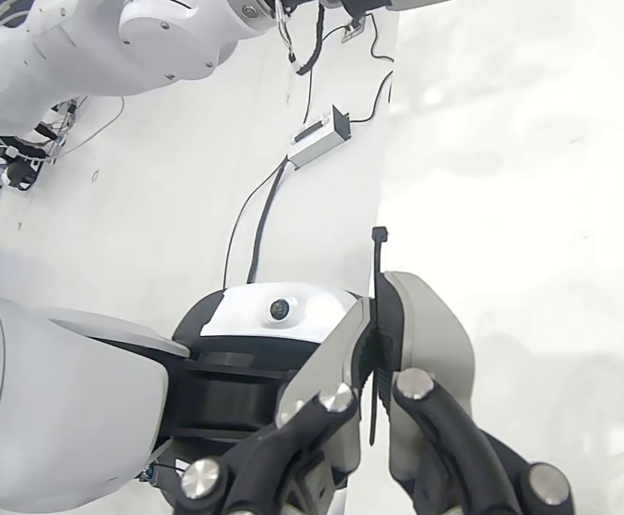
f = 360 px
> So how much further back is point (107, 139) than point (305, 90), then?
4.5 ft
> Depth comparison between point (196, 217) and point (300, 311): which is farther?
point (196, 217)
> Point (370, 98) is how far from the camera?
4.6 ft
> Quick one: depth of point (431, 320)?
0.3 ft
